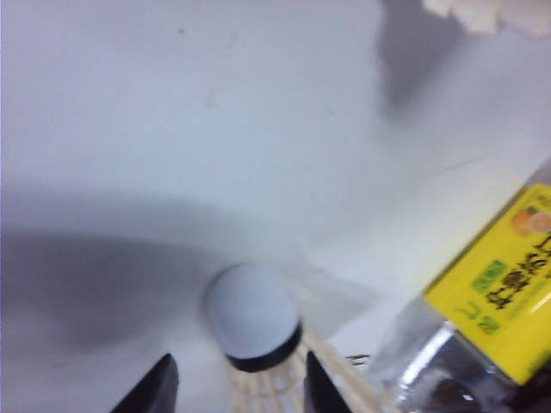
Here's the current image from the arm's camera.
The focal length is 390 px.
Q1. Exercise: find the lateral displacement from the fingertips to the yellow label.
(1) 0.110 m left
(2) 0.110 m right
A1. (2)

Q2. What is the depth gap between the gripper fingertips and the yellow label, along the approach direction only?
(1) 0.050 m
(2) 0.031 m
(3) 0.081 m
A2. (3)

